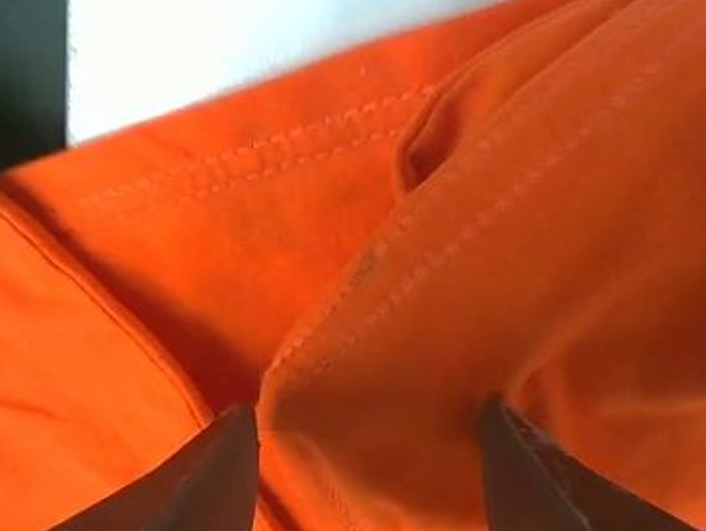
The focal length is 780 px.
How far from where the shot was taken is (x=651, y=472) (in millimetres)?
146

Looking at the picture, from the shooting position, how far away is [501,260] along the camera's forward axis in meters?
0.135

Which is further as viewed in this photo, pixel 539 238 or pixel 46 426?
pixel 46 426

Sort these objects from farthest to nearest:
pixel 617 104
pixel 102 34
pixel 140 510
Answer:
pixel 102 34 > pixel 617 104 > pixel 140 510

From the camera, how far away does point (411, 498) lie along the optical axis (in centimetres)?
15.3

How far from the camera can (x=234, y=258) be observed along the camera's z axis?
0.548 ft

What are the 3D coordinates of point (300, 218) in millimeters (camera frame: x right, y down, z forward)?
(-11, -9, 161)

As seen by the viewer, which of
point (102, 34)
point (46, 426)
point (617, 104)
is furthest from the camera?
point (46, 426)

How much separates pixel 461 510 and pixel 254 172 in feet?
0.261

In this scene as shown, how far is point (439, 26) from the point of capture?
0.463ft

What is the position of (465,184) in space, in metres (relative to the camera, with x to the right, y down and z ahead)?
(0.019, -0.013, 0.134)

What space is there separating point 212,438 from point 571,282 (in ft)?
0.221

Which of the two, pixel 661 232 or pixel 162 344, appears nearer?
pixel 661 232

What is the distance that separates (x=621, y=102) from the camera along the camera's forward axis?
0.127 meters

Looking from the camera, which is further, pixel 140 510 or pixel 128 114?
pixel 128 114

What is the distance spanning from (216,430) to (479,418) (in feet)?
0.165

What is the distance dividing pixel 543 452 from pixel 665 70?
0.063 m

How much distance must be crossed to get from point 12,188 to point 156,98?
0.039 meters

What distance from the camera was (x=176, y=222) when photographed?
0.165m

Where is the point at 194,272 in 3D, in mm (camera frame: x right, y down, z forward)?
(-34, 2, 170)

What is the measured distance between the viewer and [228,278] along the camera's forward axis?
16.9cm

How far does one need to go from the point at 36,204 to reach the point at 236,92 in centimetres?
5.1

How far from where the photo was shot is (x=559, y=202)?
0.132 meters
